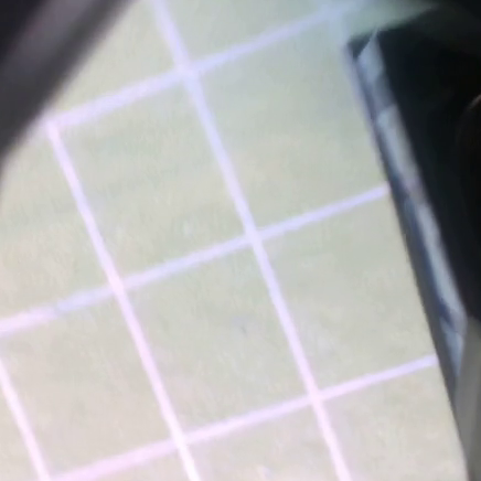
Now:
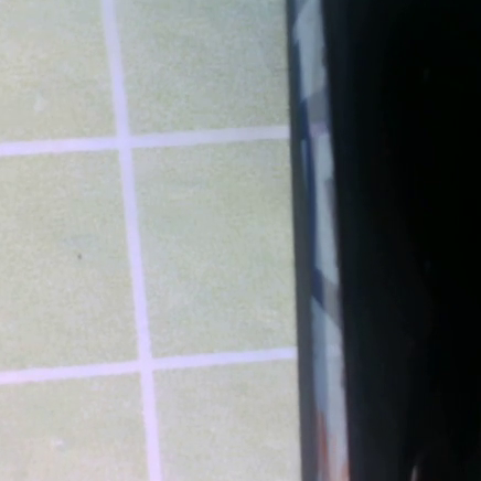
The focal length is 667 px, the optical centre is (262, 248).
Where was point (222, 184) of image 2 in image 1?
[335, 247]
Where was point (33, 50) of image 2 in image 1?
[172, 190]
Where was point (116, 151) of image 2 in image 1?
[250, 245]
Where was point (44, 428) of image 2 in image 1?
[253, 462]
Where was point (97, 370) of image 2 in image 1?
[280, 410]
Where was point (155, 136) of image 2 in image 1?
[275, 226]
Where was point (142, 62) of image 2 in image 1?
[252, 174]
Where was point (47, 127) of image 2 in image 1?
[196, 242]
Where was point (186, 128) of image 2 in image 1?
[297, 213]
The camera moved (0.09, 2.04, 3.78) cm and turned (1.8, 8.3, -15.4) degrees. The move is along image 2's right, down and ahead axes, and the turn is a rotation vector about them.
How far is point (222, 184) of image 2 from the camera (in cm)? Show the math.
Match in image 1: (335, 247)
Lens distortion: small
Corrected for the turn = (335, 247) rotated by (-1.8, -8.3, 15.4) degrees = (234, 274)
Shift in y = 274 − 184 = 90 px
Pixels from centre = 274 − 248 = 26 px
Depth = (focal length × move down − pixels from centre × move ahead) / shift = (667 × 2.04 − 26 × 3.78) / 90 = (1360.68 − 98.28) / 90 = 1262.4 / 90 = 14.0 cm
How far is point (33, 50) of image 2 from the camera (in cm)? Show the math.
Match in image 1: (172, 190)
Lens distortion: small
Corrected for the turn = (172, 190) rotated by (-1.8, -8.3, 15.4) degrees = (89, 174)
Shift in y = 174 − 50 = 124 px
Pixels from centre = 174 − 248 = -74 px
Depth = (focal length × move down − pixels from centre × move ahead) / shift = (667 × 2.04 − (-74) × 3.78) / 124 = (1360.68 − (-279.72)) / 124 = 1640.4 / 124 = 13.2 cm
